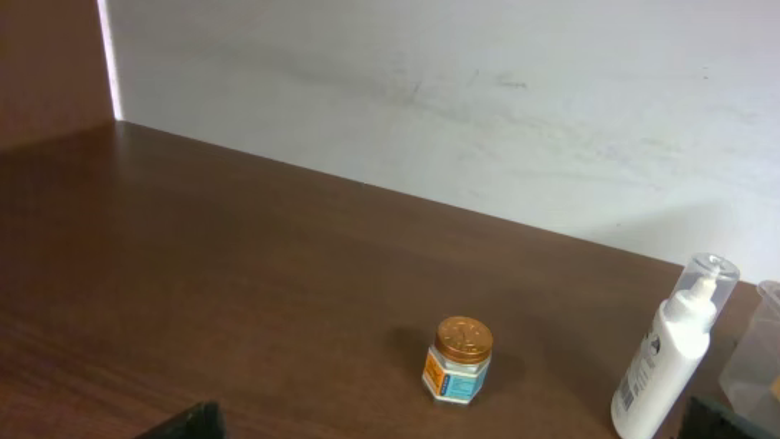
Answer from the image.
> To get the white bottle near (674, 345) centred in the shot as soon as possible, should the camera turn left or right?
Right.
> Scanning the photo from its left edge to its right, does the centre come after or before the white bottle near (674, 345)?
Before.
